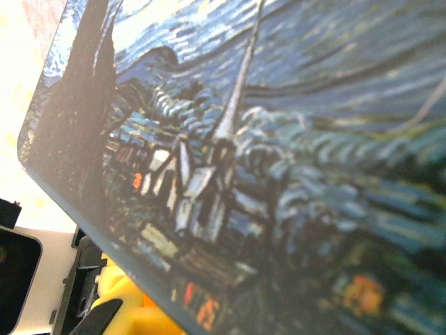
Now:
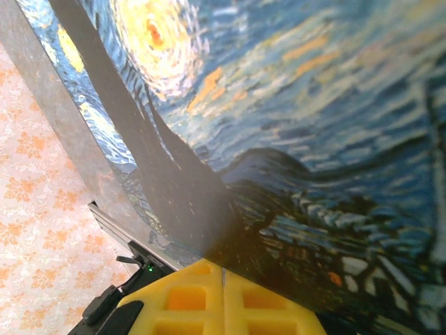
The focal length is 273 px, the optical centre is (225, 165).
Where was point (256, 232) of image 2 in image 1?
on the gripper
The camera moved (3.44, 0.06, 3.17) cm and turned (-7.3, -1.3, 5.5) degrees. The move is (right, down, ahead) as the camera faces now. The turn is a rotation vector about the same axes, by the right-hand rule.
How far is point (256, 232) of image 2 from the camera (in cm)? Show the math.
Same point in image 1: it moves with the camera, so can't triangulate
Depth by eye ≈ 5.5 cm
